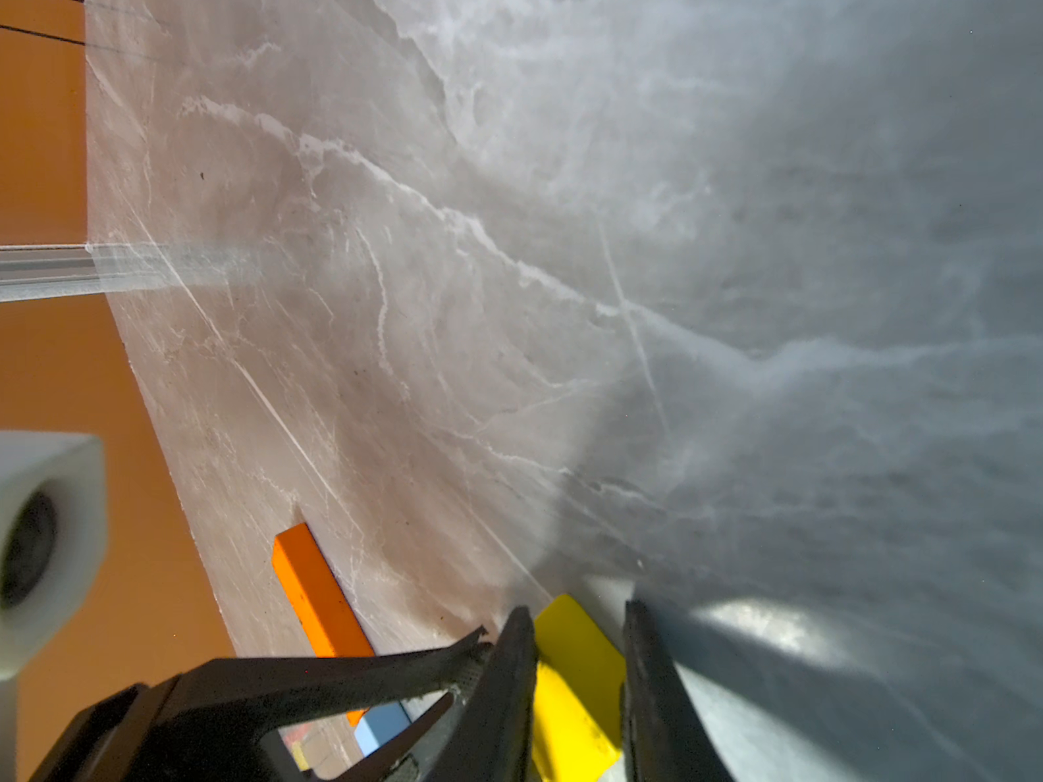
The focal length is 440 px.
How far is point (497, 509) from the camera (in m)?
0.120
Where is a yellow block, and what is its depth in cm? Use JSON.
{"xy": [578, 659], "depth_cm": 9.9}
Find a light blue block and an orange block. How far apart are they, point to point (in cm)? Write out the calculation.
Light blue block: at (385, 720), depth: about 19.3 cm
Orange block: at (332, 629), depth: about 20.6 cm
Offset across the image: about 4.3 cm
Depth offset = 20.6 - 19.3 = 1.3 cm
Straight-line distance = sqrt(offset across the image^2 + depth offset^2) = sqrt(4.3^2 + 1.3^2) = 4.5 cm
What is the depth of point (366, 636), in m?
0.210
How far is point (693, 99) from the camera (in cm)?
6.5
